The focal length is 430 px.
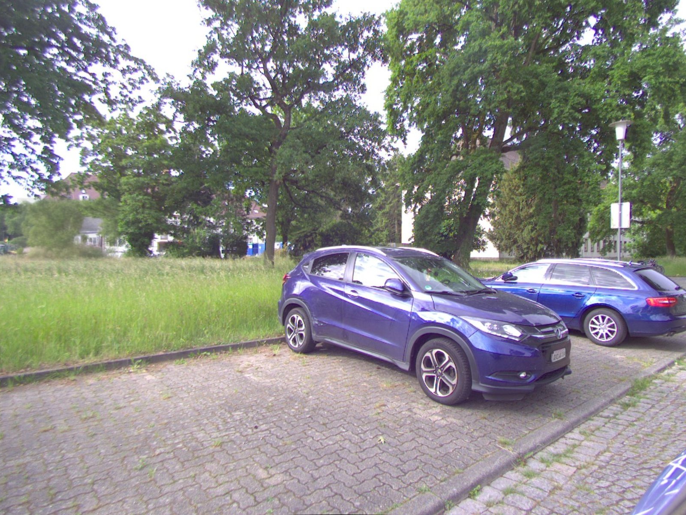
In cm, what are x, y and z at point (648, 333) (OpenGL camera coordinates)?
(504, -120, -707)

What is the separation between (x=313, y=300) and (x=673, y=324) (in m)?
5.86

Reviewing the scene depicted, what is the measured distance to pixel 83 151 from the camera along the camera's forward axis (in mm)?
44390

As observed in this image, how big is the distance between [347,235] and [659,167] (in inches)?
1473

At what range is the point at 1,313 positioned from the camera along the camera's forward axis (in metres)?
5.57

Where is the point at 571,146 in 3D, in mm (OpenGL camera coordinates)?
(12093, 5610, -22511)

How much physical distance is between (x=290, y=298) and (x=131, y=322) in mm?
2341

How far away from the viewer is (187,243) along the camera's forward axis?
42.8m

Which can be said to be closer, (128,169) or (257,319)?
(257,319)

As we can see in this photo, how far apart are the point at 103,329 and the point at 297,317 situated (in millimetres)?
2696

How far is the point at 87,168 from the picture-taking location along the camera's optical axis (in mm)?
43308

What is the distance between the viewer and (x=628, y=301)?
23.6 ft

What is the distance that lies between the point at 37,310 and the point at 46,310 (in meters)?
0.15

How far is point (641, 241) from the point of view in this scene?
56386 millimetres

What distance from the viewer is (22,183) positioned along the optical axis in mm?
23726

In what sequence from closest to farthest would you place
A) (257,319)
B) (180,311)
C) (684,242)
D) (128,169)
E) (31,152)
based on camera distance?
(180,311) < (257,319) < (31,152) < (128,169) < (684,242)

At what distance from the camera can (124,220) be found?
41.9 m

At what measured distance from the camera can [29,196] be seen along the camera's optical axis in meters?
24.3

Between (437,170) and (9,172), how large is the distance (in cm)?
2504

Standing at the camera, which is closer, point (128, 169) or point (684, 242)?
point (128, 169)

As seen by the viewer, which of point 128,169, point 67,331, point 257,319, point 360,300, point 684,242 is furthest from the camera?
point 684,242

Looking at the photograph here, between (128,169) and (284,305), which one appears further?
(128,169)

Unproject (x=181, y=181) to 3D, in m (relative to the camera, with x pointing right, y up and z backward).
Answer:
(-8.48, 3.82, -22.23)
